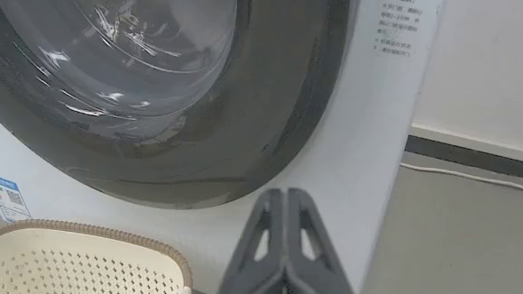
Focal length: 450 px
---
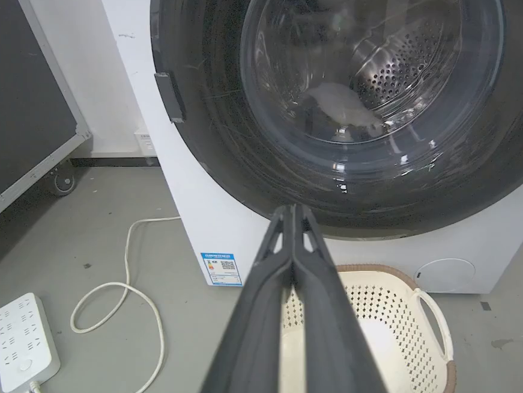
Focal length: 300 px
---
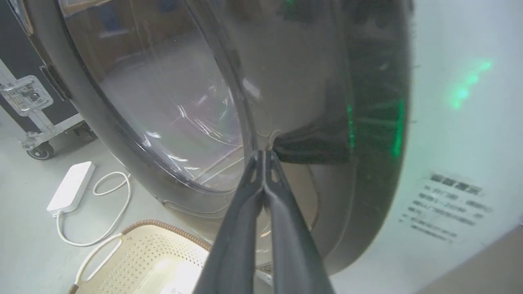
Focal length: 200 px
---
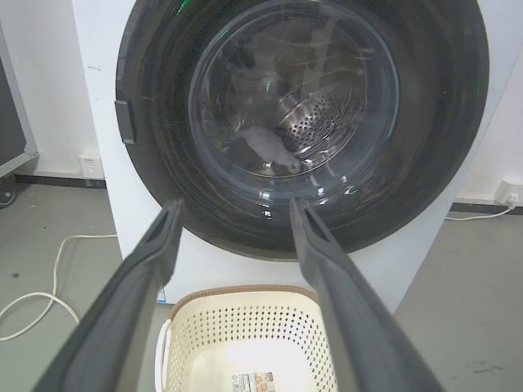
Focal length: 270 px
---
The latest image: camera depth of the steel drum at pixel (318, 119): 444 mm
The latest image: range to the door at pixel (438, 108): 354 mm
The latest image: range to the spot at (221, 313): 536 mm
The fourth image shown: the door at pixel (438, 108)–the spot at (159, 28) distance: 373 mm
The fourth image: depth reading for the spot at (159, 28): 317 mm
